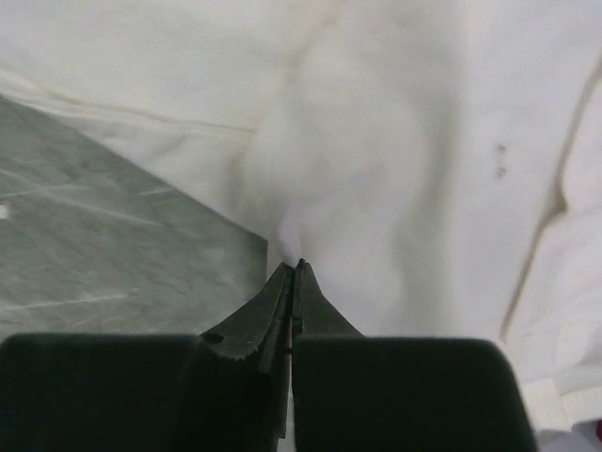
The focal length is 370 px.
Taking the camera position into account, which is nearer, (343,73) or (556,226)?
(343,73)

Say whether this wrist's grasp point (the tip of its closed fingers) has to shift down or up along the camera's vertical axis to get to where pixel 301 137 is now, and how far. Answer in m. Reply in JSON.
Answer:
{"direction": "up", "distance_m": 0.051}

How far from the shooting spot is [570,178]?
0.598 ft

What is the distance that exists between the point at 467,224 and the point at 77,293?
0.179 m

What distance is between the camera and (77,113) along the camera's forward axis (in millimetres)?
116

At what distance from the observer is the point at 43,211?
0.444 feet

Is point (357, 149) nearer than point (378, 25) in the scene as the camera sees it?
No

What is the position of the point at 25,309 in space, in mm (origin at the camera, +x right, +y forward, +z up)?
(-120, 155, -36)

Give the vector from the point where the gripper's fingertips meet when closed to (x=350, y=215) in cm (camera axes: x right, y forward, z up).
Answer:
(2.4, 1.4, 2.2)

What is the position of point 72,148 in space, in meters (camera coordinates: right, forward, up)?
(-0.081, 0.126, 0.026)

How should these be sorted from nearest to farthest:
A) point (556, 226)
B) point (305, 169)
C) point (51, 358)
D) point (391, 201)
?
point (51, 358) < point (305, 169) < point (391, 201) < point (556, 226)

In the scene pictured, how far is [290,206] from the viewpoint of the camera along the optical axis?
0.151m

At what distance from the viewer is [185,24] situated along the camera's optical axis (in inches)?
4.43

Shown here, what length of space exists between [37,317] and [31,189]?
63 mm

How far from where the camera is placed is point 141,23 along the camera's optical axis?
11.0cm

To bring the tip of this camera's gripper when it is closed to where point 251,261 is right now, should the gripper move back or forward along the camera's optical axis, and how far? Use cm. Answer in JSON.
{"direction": "forward", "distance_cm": 1.9}

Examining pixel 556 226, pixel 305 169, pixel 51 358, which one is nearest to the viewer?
pixel 51 358

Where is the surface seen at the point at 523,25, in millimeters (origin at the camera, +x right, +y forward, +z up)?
(79, 135, 73)

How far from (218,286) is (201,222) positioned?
0.035 meters

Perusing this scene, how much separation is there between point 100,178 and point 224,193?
45 millimetres

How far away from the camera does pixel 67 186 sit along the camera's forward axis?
133 millimetres

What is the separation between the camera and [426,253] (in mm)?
182

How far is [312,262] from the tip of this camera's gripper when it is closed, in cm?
2.3

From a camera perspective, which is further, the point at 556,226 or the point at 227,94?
the point at 556,226

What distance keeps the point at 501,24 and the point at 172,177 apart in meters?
0.132

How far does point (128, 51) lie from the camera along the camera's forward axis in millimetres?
113

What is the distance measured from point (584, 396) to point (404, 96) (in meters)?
0.289
